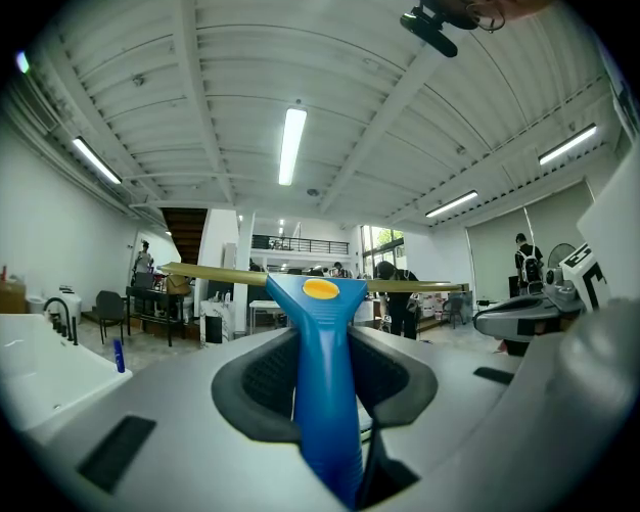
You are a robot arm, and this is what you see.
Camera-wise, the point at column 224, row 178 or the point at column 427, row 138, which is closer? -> point at column 427, row 138
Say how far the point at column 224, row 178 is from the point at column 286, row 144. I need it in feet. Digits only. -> 5.4
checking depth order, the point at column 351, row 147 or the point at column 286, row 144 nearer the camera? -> point at column 286, row 144
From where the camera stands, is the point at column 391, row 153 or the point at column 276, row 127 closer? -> point at column 276, row 127
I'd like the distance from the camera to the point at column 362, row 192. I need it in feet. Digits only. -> 10.6
